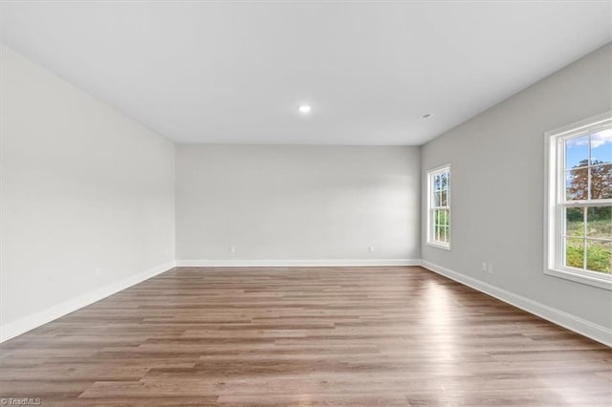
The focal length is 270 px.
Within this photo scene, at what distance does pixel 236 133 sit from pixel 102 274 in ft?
9.87

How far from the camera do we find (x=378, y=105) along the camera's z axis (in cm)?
364

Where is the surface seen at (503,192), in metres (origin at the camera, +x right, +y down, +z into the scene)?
(2.61, -0.15, 3.56)

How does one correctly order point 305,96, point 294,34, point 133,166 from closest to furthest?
point 294,34
point 305,96
point 133,166

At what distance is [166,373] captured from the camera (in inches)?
76.2

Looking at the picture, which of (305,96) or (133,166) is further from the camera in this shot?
(133,166)

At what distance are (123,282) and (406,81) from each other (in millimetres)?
4727

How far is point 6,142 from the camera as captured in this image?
93.9 inches

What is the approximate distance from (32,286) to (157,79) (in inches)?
94.5

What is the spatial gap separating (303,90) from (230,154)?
313cm

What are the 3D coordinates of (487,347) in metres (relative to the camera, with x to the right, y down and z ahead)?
(1.56, 1.24, 2.31)

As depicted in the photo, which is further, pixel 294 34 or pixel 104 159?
pixel 104 159

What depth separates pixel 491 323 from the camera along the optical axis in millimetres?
2791

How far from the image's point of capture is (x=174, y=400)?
1661 mm

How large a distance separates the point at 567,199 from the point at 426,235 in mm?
2959

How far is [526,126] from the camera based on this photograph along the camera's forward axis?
318 cm

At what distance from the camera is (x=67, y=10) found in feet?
6.30

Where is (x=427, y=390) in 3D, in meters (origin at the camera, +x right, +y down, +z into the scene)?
(0.81, 1.24, 1.78)

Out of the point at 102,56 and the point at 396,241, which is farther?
the point at 396,241

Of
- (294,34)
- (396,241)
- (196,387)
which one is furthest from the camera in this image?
(396,241)

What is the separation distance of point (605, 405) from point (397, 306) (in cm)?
183

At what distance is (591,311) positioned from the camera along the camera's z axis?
2.45 meters

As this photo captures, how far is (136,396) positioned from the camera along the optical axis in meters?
1.70
